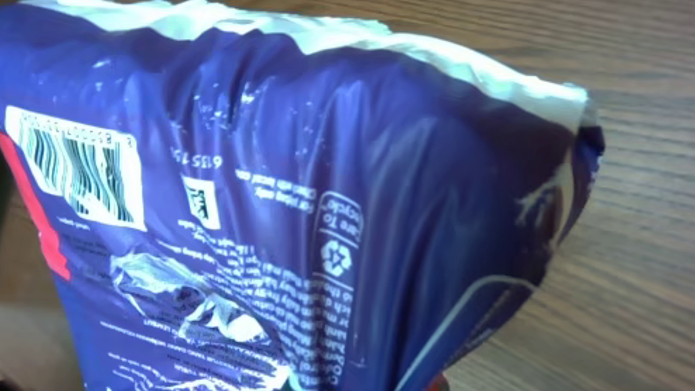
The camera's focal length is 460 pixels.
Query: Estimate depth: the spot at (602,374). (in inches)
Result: 10.7
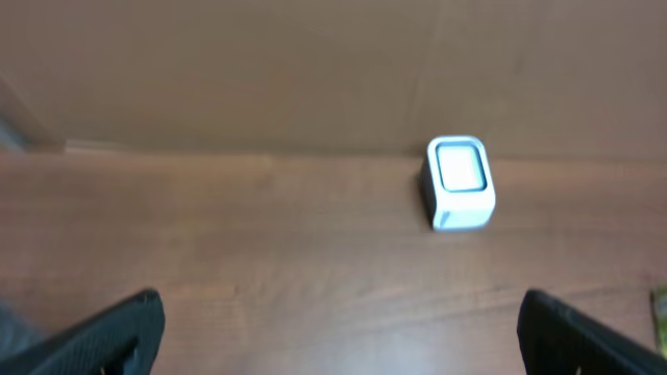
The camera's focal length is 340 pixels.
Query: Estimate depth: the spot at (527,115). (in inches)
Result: 22.1
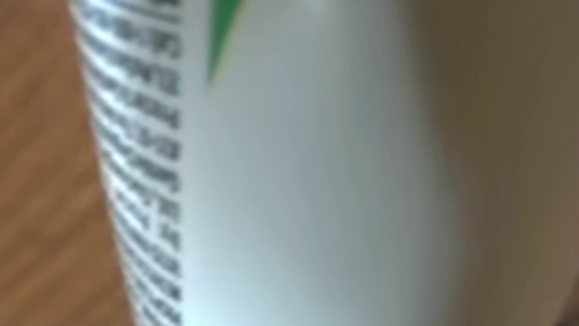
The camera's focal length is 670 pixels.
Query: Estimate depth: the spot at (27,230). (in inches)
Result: 7.9
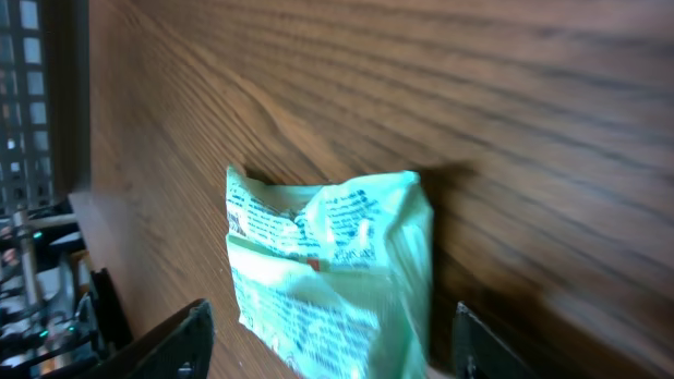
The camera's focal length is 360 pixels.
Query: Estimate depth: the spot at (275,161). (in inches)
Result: 6.6
